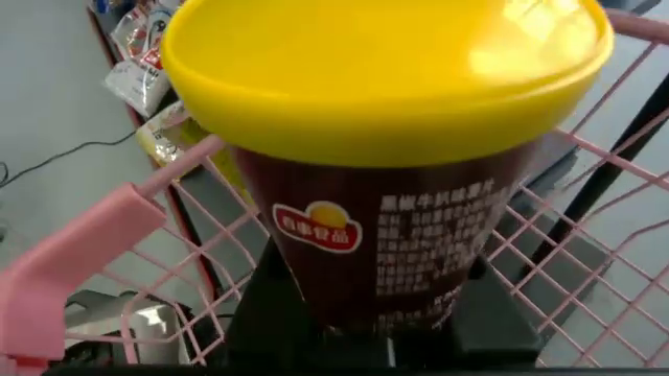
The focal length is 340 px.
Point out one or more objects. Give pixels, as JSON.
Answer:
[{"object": "lid", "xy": [387, 63]}]

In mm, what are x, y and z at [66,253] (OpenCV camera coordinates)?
(-129, 32, 163)

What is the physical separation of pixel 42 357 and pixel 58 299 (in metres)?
0.027

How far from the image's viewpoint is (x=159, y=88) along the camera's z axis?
1.730 ft

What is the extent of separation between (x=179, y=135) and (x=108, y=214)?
1.067 ft

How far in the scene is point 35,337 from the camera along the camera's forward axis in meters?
0.154

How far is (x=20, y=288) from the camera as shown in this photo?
0.156 meters

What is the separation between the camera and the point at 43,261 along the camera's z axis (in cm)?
16.1

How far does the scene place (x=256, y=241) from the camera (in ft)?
1.471

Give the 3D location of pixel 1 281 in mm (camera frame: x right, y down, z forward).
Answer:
(-148, 42, 150)

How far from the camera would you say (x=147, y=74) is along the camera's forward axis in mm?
535

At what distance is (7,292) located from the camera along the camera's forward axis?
0.151 metres

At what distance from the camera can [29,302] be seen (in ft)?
0.518
